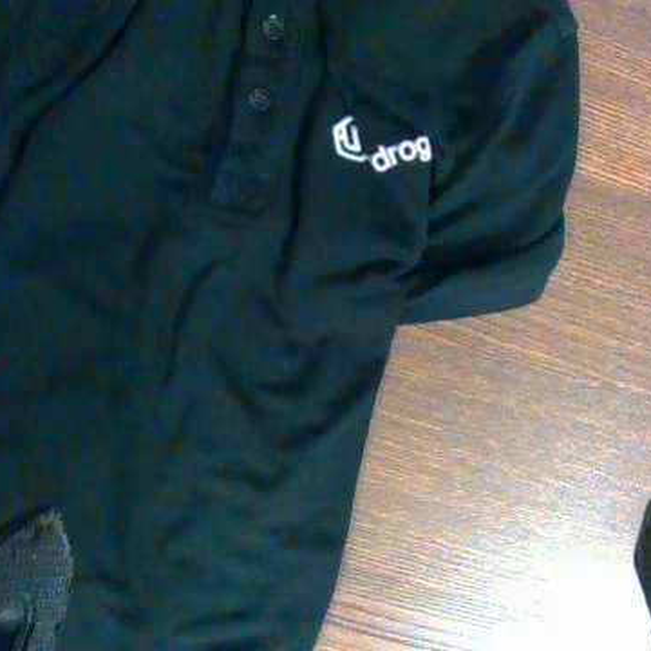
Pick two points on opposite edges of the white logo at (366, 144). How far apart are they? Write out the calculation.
True size ≈ 4.7 cm
Opposite edges: (333, 136), (427, 161)
Size in pixels = sqrt((427 - 333)^2 + (161 - 136)^2) = 97 px
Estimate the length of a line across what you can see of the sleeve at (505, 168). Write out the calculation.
True size ≈ 6.5 cm
Opposite edges: (444, 153), (569, 184)
Size in pixels = sqrt((569 - 444)^2 + (184 - 153)^2) = 129 px
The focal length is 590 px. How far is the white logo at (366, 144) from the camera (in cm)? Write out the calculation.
Distance = focal length * true size / size in pixels = 590 * 4.7 / 97 = 28.6 cm
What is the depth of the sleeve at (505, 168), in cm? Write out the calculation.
Distance = focal length * true size / size in pixels = 590 * 6.5 / 129 = 29.7 cm
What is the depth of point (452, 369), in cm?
30.8
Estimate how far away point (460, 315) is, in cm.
30.0
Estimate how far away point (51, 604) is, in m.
0.090
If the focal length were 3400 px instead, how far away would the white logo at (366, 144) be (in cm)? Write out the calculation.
Distance = focal length * true size / size in pixels = 3400 * 4.7 / 97 = 164.7 cm
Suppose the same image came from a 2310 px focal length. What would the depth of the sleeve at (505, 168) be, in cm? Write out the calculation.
Distance = focal length * true size / size in pixels = 2310 * 6.5 / 129 = 116.4 cm
